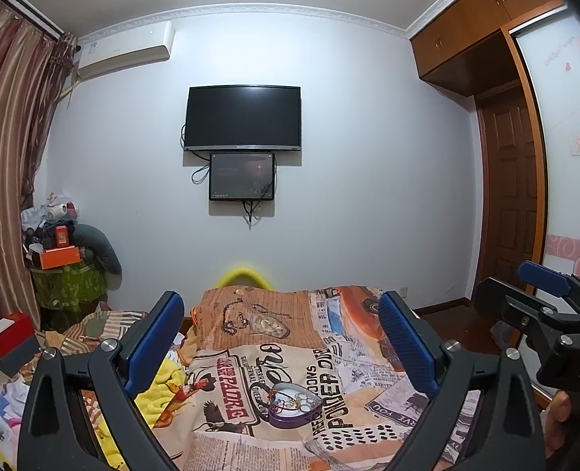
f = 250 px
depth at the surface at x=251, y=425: 32 centimetres
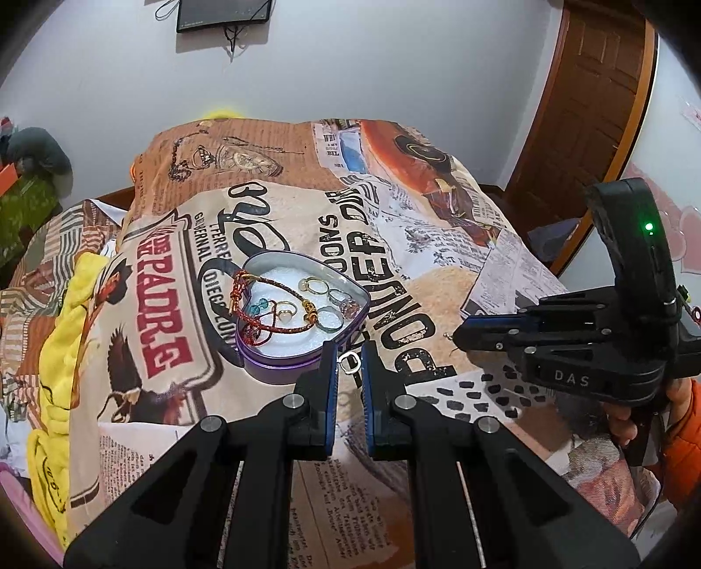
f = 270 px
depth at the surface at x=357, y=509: 10 centimetres
